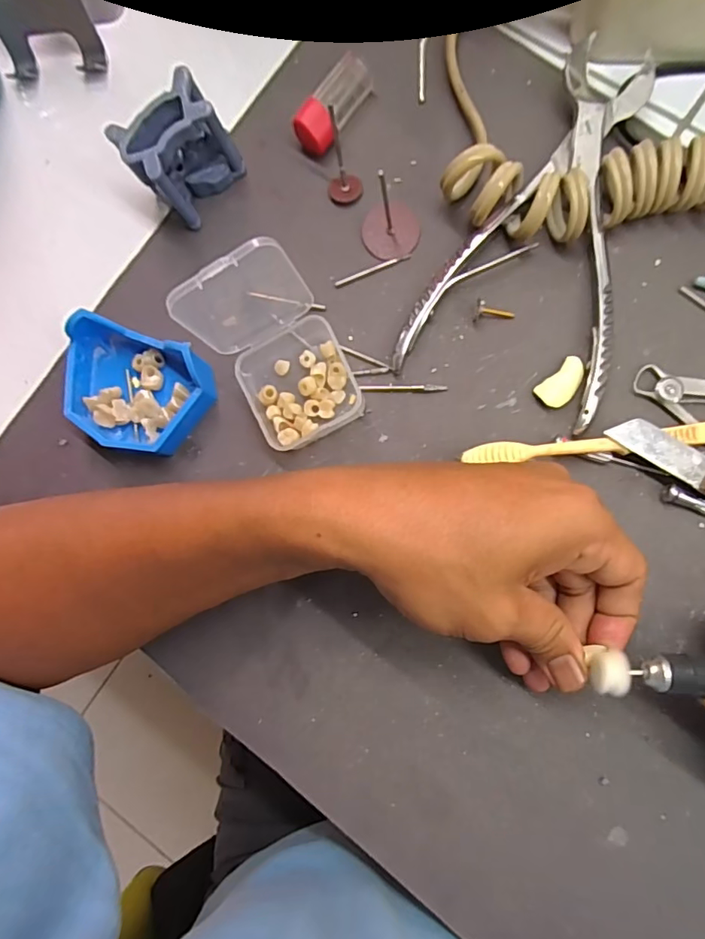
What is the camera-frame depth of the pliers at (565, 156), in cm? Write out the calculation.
Edges: (593, 34), (572, 434)
Actual size parallel to the image plane ≈ 20.2 cm
Size in the image = sqrt((593 - 572)^2 + (434 - 34)^2) = 401 px
Focal length ≈ 500 px
Depth = focal length * actual size / size in the image = 500 * 20.2 / 401 = 25.2 cm
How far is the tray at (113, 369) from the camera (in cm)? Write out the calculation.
Edges: (64, 385), (216, 385)
Actual size parallel to the image plane ≈ 8.3 cm
Size in the image = 216 - 64 = 152 px
Depth = focal length * actual size / size in the image = 500 * 8.3 / 152 = 27.3 cm
